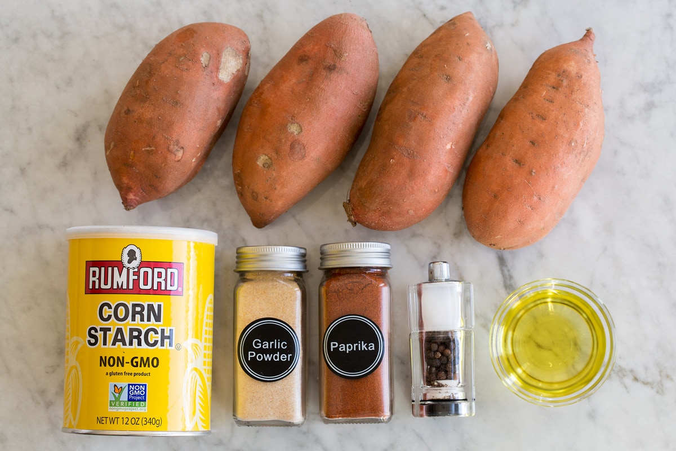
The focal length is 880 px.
Q: Camera distance of the white plastic lid at pixel (142, 233)?
1. 1.011 m
2. 0.499 m
A: 2
Q: Distance, the yellow cornstarch canister at pixel (139, 331) to the small round bowl at pixel (552, 342)?
1. 0.362 m
2. 0.248 m
A: 2
Q: How far back from the lens is the small round bowl at pixel (552, 342)?
1. 0.331 m
2. 0.887 m
3. 0.202 m
4. 0.542 m
A: 4
